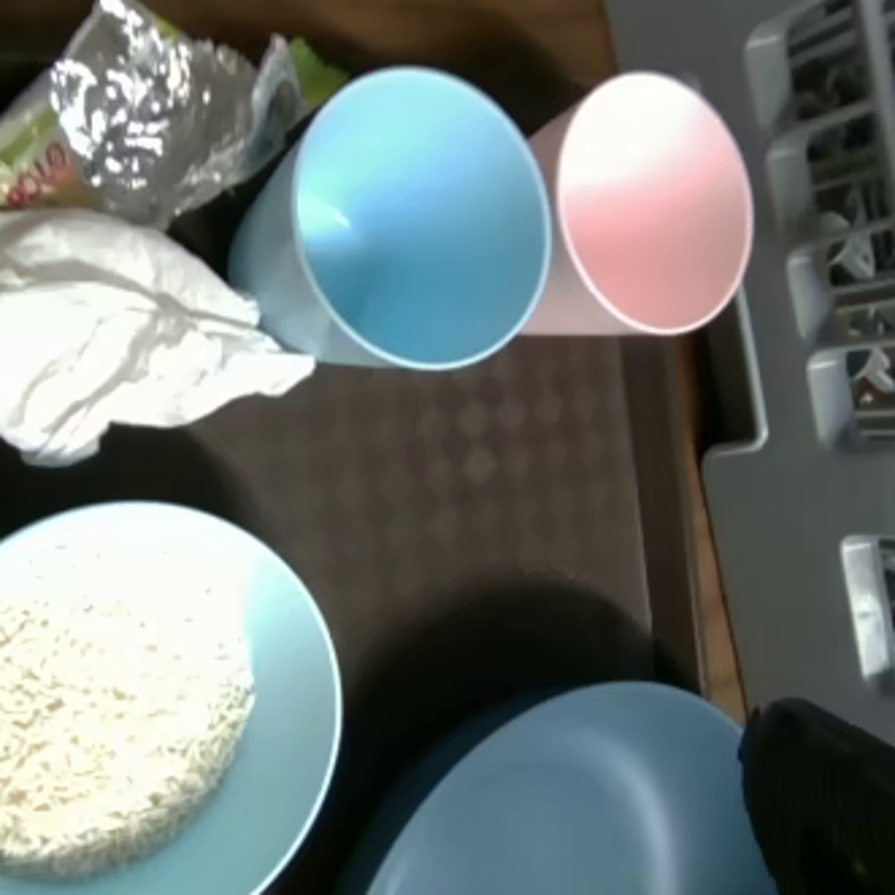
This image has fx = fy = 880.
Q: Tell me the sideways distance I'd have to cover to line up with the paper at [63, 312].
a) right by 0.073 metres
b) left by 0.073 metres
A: b) left by 0.073 metres
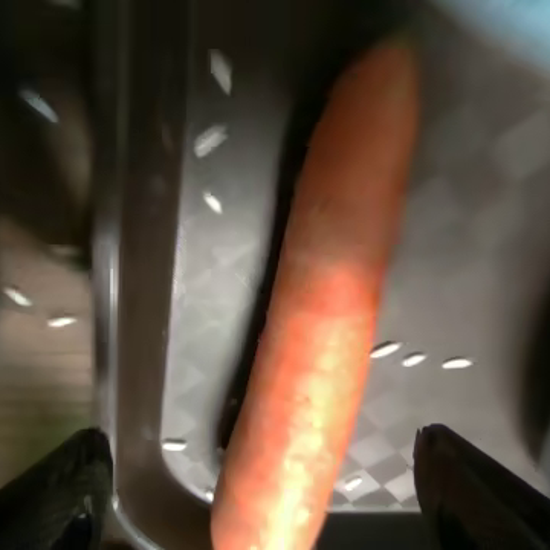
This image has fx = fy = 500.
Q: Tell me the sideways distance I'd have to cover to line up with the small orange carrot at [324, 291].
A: Right by 0.013 metres.
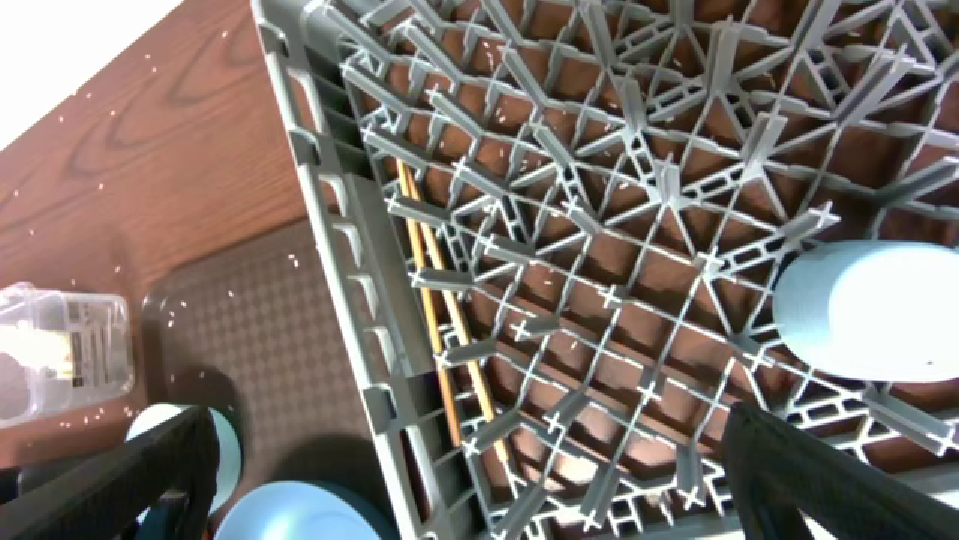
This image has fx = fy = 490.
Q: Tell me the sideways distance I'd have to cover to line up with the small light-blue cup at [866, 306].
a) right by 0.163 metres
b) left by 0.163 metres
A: a) right by 0.163 metres
